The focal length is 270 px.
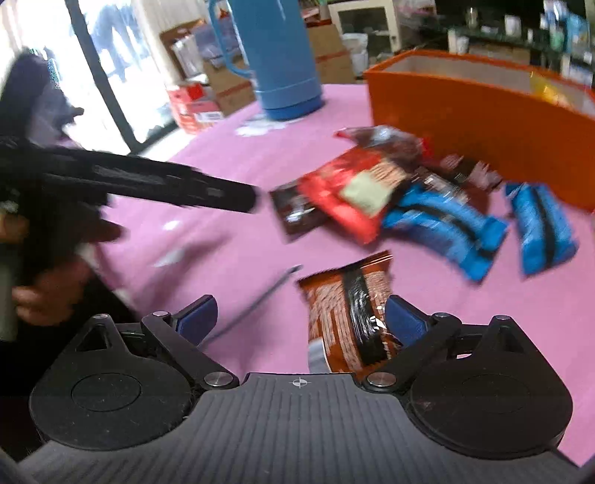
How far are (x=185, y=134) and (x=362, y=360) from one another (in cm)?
234.3

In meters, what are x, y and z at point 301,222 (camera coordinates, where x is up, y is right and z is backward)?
(0.010, -0.002, -0.252)

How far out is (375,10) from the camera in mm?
1296

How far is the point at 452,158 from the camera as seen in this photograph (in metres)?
0.241

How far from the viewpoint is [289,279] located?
22.2cm

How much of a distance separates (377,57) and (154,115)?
2.094 meters

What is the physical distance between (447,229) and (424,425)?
0.569 ft

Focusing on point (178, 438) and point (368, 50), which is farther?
point (368, 50)

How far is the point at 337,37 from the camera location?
1.383 meters

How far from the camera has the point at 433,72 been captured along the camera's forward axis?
0.343 meters

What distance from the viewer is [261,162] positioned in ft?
1.250

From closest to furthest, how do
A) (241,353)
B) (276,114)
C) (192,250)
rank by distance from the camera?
1. (241,353)
2. (192,250)
3. (276,114)

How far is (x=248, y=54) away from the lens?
417 mm

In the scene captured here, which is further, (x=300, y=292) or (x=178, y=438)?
(x=300, y=292)

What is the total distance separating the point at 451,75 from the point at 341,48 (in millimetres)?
1419

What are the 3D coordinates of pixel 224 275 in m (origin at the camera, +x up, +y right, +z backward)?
(-0.038, -0.072, -0.242)

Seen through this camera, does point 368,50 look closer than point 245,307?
No

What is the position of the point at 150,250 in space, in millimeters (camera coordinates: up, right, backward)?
(-21, -185, -298)

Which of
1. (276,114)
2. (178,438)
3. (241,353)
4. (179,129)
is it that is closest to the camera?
(178,438)

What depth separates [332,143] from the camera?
0.374 meters

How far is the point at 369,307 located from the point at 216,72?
146.7cm

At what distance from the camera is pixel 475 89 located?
0.642ft

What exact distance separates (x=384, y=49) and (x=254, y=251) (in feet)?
6.022
